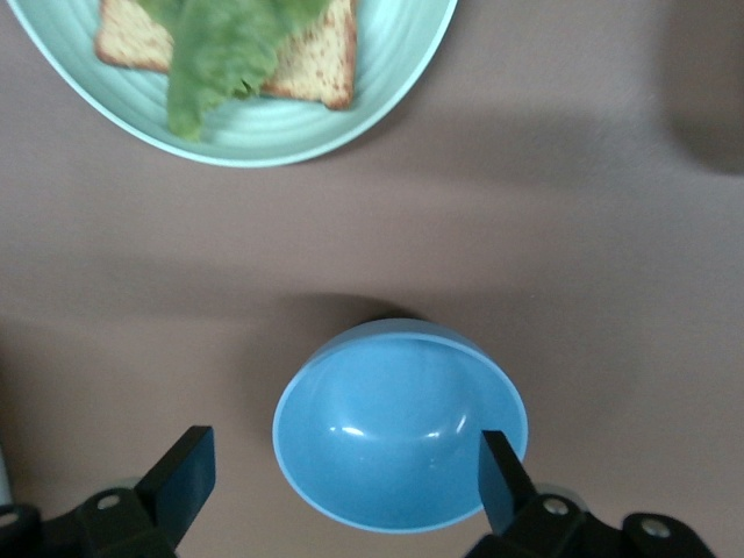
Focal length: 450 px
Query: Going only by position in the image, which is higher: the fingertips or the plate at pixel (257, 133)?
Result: the plate at pixel (257, 133)
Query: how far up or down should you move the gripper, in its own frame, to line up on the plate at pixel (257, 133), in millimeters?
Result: 131 up
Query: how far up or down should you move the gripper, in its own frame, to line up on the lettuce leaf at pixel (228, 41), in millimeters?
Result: 159 up
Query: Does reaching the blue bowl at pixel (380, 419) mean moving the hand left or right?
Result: right
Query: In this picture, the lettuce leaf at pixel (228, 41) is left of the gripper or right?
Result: left
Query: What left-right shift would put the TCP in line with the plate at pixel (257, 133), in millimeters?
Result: 49 left
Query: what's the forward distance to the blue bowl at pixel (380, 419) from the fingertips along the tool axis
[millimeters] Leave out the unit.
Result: 123
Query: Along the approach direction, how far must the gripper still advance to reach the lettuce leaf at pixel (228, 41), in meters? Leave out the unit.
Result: 0.032
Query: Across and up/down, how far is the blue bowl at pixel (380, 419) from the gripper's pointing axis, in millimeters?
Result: 13 right, 35 down
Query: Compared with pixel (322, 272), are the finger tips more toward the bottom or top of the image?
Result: bottom
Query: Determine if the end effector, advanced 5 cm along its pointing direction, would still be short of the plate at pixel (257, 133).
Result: yes
